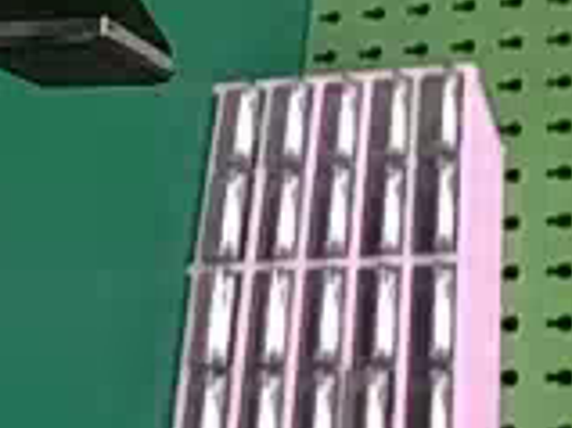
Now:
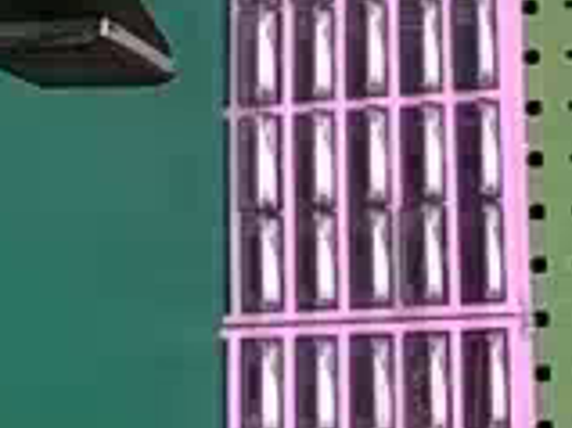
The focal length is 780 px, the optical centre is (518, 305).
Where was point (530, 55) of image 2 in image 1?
[510, 221]
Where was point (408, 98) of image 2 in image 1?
[366, 260]
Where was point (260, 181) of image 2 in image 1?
[212, 337]
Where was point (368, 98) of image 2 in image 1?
[327, 259]
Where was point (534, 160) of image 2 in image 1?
[508, 324]
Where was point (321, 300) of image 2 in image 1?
out of view
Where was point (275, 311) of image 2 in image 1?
out of view
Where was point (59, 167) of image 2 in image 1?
out of view
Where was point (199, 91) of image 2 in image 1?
[161, 247]
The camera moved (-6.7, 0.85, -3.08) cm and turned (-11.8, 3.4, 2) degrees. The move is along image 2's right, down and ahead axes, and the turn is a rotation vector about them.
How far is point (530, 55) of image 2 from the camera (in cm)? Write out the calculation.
In image 1: (510, 221)
Lens distortion: small
Corrected for the turn = (510, 221) rotated by (11.8, -3.4, -2) degrees = (456, 53)
Disparity in x = 456 - 530 = -74 px
Pixels from centre = 456 - 518 = -62 px
Depth = (focal length * move right - pixels from centre * move ahead) / disparity = (780 * (-6.7) - (-62) * (-3.08)) / (-74) = (-5226 - 190.96) / (-74) = -5416.96 / (-74) = 73.2 cm
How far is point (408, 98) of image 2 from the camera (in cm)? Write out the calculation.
In image 1: (366, 260)
Lens distortion: small
Corrected for the turn = (366, 260) rotated by (11.8, -3.4, -2) degrees = (307, 99)
Disparity in x = 307 - 408 = -101 px
Pixels from centre = 307 - 518 = -211 px
Depth = (focal length * move right - pixels from centre * move ahead) / disparity = (780 * (-6.7) - (-211) * (-3.08)) / (-101) = (-5226 - 649.88) / (-101) = -5875.88 / (-101) = 58.2 cm
